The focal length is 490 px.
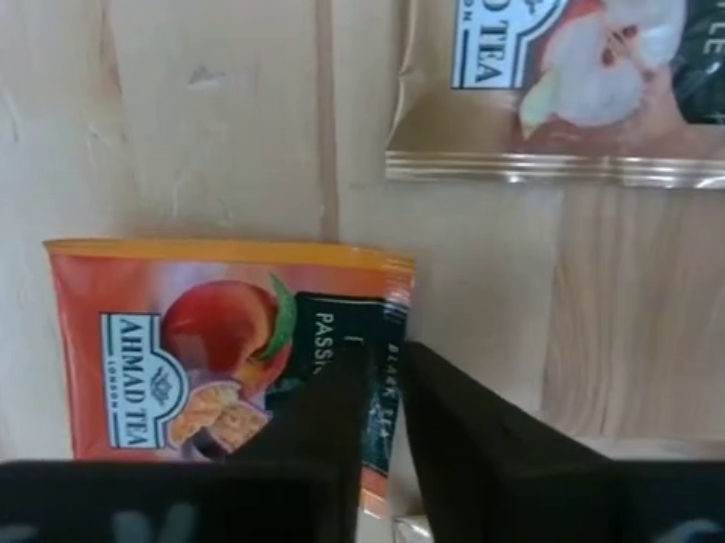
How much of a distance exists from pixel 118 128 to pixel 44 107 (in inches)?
0.59

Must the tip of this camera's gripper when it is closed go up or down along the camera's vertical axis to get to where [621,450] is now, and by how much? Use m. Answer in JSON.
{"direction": "down", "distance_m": 0.017}

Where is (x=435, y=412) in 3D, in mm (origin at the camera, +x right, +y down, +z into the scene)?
(12, 23, 79)

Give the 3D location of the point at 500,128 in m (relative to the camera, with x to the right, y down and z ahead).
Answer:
(0.023, -0.024, 0.083)

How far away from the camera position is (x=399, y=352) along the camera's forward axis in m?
0.10

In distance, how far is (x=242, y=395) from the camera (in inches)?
3.76

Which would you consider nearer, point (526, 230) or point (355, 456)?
point (355, 456)

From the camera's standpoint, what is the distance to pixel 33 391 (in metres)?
0.11

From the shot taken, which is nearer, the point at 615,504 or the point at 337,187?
the point at 615,504

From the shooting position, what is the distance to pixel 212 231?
0.10 m

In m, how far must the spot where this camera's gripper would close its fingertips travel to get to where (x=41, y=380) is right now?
0.08

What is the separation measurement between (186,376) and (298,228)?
3.7 centimetres

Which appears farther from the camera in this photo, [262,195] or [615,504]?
[262,195]

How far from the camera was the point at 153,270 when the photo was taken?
0.09m

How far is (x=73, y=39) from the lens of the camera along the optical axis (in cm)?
8.6

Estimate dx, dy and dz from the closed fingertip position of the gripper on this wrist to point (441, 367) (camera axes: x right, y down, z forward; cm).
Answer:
(1.0, -0.2, -1.7)

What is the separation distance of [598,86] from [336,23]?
0.04 meters

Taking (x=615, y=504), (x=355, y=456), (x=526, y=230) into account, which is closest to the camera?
(x=615, y=504)

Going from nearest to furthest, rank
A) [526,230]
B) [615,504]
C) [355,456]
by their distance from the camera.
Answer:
[615,504]
[355,456]
[526,230]

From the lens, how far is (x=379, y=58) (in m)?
0.08

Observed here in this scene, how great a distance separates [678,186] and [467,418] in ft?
0.18

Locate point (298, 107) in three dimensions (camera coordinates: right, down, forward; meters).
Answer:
(-0.011, -0.029, 0.086)

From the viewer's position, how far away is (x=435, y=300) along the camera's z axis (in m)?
0.10

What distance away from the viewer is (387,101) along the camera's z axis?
0.09 metres

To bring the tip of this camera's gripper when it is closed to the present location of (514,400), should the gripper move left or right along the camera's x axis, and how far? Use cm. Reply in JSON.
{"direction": "right", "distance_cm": 2.6}

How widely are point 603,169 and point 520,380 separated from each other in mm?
43
